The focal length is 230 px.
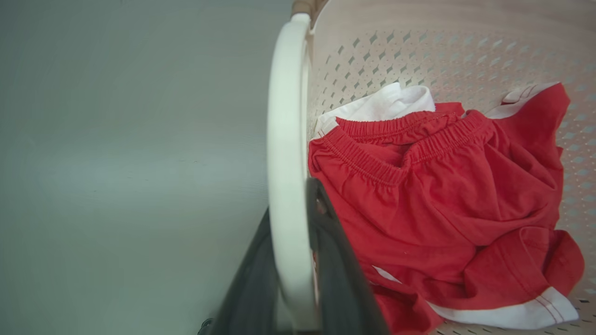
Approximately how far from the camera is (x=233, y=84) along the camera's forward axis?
0.366m

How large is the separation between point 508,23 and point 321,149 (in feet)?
0.557

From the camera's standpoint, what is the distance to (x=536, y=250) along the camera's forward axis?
0.169 metres

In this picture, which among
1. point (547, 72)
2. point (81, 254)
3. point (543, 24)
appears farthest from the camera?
point (81, 254)

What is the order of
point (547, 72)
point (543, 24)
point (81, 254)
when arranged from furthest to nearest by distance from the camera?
point (81, 254) > point (547, 72) > point (543, 24)

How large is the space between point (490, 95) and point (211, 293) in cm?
42.6

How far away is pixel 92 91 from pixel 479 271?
0.544m

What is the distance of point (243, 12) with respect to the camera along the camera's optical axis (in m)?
0.369

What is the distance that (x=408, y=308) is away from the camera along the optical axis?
15.9 centimetres

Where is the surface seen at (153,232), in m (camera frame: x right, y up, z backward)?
(-0.220, -0.081, -0.337)

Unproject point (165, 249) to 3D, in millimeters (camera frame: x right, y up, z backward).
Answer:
(-203, -106, -337)

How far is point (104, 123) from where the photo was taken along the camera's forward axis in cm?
34.2

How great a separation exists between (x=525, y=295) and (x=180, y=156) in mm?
424

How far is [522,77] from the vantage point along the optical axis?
0.189 metres

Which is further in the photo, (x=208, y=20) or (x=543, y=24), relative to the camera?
(x=208, y=20)

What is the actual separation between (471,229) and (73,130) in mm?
524

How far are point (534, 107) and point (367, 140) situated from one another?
0.520 ft

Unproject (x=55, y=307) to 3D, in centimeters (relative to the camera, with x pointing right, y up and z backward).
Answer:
(-36.9, -19.4, -31.4)

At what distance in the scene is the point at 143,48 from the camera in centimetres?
35.4

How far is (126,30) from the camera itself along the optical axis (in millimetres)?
352

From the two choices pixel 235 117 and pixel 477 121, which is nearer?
pixel 477 121

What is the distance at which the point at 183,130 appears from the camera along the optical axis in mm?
355

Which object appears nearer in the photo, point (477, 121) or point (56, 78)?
point (477, 121)
